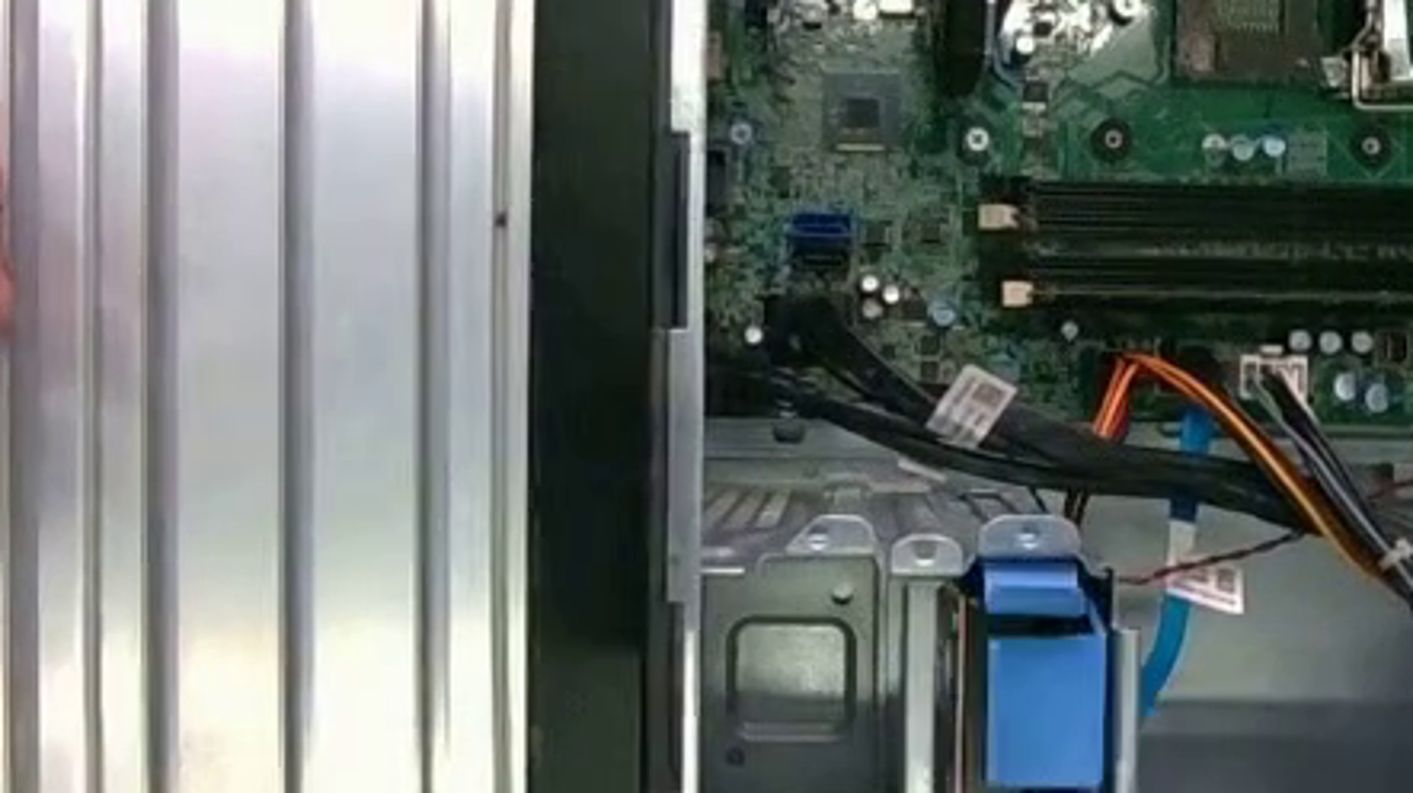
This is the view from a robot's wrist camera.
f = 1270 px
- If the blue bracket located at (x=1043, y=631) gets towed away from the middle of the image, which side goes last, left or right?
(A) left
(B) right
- (A)
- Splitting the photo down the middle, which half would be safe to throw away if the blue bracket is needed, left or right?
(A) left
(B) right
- (A)
